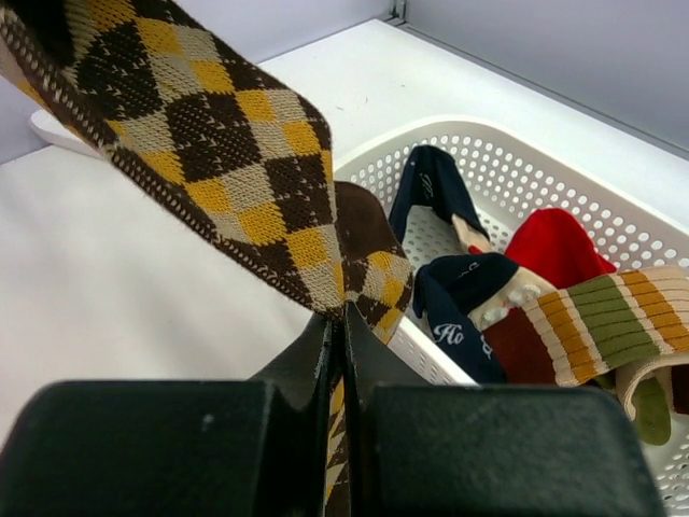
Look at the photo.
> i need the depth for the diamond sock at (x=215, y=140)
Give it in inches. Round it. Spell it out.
Five inches
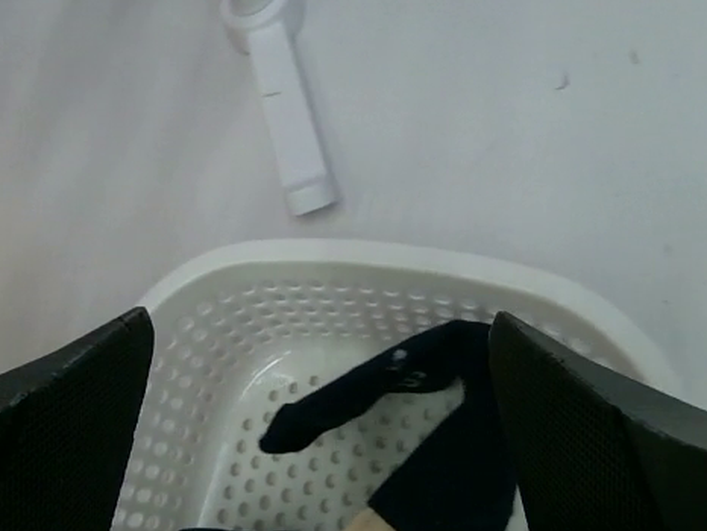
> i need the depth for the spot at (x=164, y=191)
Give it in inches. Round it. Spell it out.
Sixteen inches
